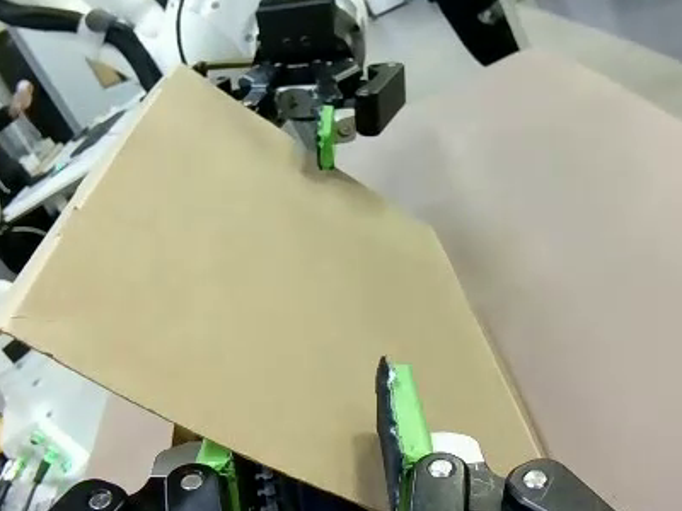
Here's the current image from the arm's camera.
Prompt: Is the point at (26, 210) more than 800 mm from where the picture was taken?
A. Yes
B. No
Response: A.

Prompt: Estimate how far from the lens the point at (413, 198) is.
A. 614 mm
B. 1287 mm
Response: A.

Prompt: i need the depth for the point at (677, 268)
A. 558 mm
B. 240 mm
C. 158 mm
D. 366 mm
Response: D.

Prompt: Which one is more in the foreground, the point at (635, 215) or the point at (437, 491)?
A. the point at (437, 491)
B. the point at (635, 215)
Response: A.

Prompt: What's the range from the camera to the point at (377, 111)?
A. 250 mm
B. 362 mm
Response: B.

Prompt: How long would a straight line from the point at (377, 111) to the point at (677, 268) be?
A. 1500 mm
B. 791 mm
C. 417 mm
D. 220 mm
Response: D.

